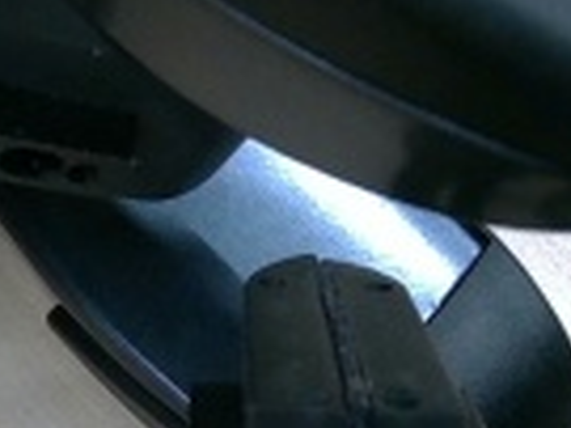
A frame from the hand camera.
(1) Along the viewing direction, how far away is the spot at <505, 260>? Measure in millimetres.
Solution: roughly 115 millimetres
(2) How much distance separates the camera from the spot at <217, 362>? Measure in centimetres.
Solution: roughly 11 centimetres
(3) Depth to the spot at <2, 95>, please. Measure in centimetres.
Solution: roughly 8 centimetres
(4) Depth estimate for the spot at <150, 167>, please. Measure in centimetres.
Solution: roughly 10 centimetres
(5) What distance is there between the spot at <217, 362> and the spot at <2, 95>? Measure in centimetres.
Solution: roughly 4 centimetres
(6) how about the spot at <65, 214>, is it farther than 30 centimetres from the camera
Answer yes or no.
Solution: no
